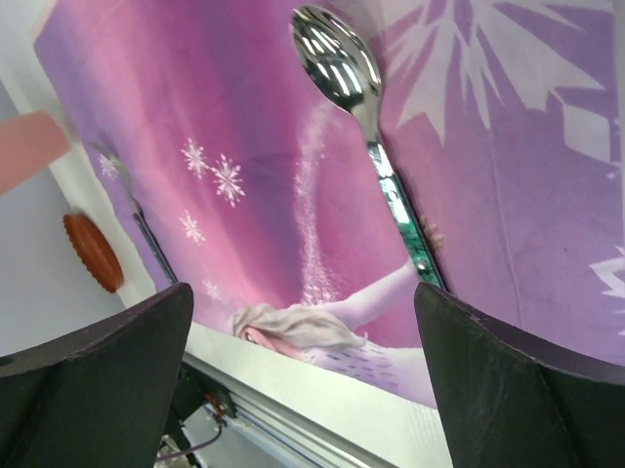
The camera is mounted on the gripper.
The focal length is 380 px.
Find the distance between the spoon at pixel column 337, row 59 and the camera. [m] Leave out the unit.
Answer: 0.193
What depth would a depth sensor at the camera report for the spot at column 243, row 348? [m] Leave out the unit.
Answer: 0.497
Of the two, the spot at column 323, row 335 and the spot at column 85, row 340, which is closest to the camera?
Answer: spot at column 85, row 340
Depth estimate for the spot at column 495, row 54, please. [m] Leave out the unit.
Answer: 0.162
What is the distance between the spoon at pixel column 337, row 59 and the spot at column 498, row 237, measured point to point? [m] Leave out the unit.
Answer: 0.124
The spot at column 394, row 447 is it farther from camera than the spot at column 27, row 214? (Y/N)
Answer: N.
Let me know the depth of the spot at column 498, row 237. [m] Leave out the unit.
Answer: 0.199
